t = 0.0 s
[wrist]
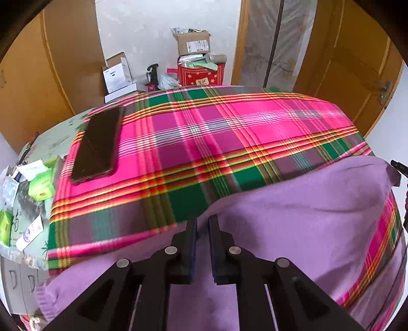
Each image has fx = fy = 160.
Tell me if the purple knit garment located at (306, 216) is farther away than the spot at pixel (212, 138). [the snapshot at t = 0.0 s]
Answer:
Nope.
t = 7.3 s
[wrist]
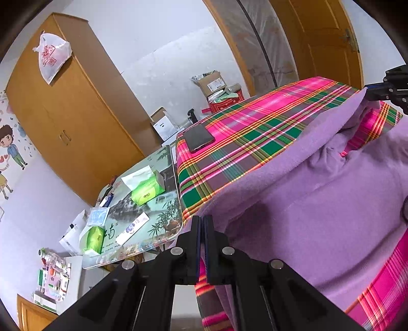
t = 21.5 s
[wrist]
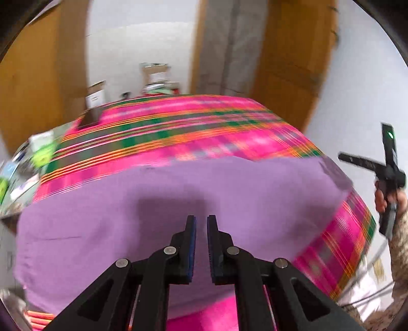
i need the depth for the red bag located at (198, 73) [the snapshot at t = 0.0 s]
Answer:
741 mm.
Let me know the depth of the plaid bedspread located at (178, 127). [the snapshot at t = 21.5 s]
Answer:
Somewhere near 363 mm.
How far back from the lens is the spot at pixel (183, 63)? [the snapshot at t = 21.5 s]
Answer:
It's 1089 mm away.
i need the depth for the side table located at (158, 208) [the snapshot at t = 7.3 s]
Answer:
It's 526 mm away.
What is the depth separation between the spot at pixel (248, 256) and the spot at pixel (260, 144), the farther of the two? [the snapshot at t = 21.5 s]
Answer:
283 mm farther.
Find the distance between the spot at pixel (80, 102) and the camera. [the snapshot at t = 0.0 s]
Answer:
560 mm from the camera.
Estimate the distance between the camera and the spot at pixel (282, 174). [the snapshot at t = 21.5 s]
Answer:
It's roughly 257 mm from the lens.
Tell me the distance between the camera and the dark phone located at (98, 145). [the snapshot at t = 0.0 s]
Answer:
Estimated at 194 mm.
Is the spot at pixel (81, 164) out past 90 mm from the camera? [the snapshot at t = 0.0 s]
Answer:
Yep.
